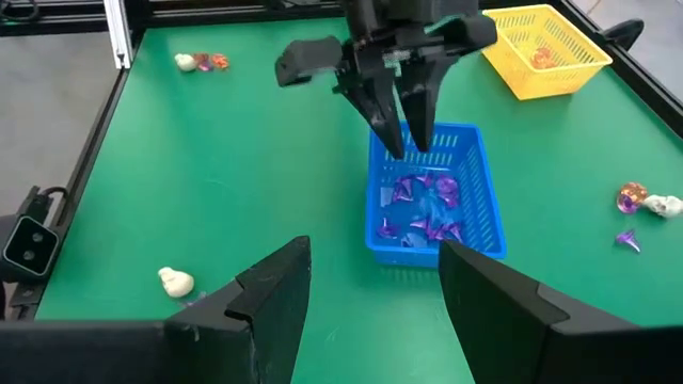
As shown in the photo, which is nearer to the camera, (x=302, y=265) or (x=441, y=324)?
(x=302, y=265)

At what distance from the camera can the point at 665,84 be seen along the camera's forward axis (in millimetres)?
468

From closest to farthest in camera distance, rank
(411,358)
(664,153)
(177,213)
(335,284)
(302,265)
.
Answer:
(302,265), (411,358), (335,284), (177,213), (664,153)

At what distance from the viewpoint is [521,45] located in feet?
1.78

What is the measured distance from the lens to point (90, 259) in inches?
12.83

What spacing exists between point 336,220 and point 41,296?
0.27m

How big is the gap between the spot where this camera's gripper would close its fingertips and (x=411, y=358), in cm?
20.2

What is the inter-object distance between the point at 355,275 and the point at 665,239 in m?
0.31

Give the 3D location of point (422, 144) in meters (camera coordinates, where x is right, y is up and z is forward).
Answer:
(0.068, 0.044, 0.313)

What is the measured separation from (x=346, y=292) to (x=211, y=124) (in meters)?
0.28

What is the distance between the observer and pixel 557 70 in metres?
0.43

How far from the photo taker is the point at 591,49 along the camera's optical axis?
0.46 m

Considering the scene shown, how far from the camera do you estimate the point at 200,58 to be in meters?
0.50

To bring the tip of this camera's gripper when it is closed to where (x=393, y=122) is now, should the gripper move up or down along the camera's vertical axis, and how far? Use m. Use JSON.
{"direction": "up", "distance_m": 0.078}

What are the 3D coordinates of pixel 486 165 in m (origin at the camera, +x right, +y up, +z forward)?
(0.131, 0.025, 0.325)

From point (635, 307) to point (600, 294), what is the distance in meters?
0.03

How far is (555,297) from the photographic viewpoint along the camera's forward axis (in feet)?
0.22

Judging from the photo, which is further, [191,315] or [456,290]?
[456,290]

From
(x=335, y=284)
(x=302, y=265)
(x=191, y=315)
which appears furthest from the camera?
(x=335, y=284)

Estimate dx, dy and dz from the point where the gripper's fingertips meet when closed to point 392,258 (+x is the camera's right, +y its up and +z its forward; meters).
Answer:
(0.030, -0.039, 0.196)

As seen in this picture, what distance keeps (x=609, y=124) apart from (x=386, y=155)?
0.31 m

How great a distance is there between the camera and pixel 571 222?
35.7 centimetres

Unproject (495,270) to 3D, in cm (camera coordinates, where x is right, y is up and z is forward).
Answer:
(3.5, -1.8, 8.0)

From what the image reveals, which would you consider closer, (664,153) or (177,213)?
(177,213)

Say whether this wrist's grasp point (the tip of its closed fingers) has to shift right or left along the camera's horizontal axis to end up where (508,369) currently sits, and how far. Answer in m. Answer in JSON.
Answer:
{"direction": "right", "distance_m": 0.021}

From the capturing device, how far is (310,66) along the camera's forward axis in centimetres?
23.7

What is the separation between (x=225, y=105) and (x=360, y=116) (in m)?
0.18
